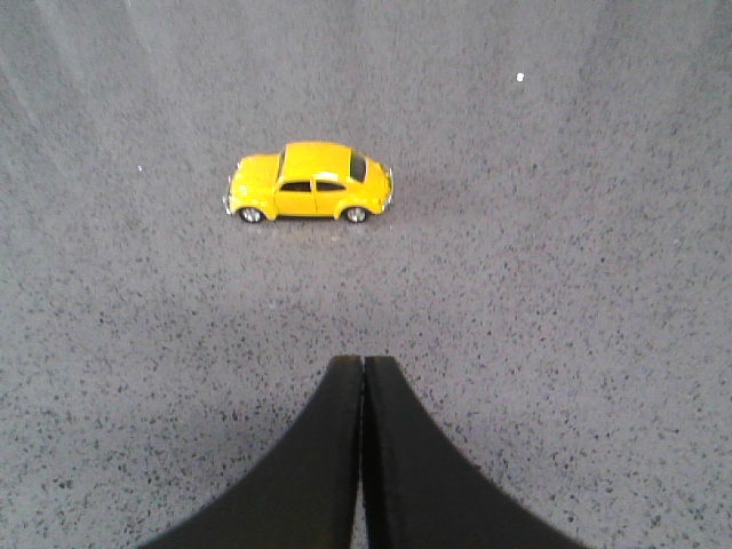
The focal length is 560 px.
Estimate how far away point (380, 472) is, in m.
0.08
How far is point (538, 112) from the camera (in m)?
0.43
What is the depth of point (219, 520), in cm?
6.0
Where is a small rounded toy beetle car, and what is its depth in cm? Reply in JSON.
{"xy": [316, 177], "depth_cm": 35.0}
